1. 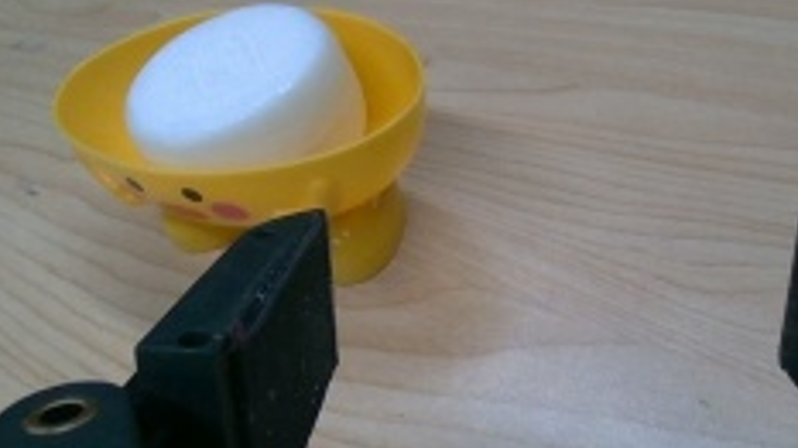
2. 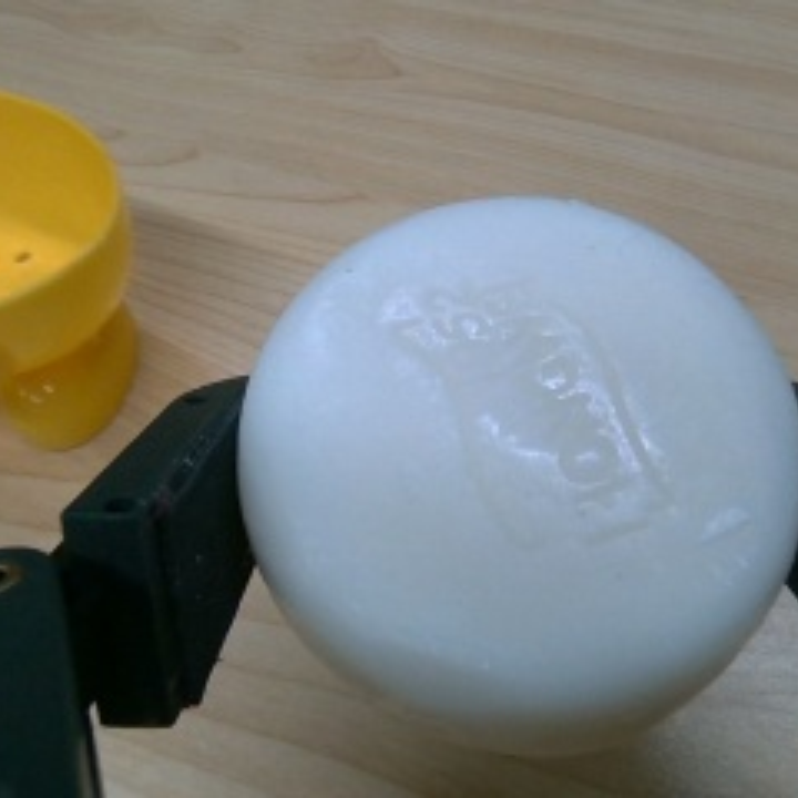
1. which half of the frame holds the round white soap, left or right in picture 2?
right
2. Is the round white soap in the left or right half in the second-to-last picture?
left
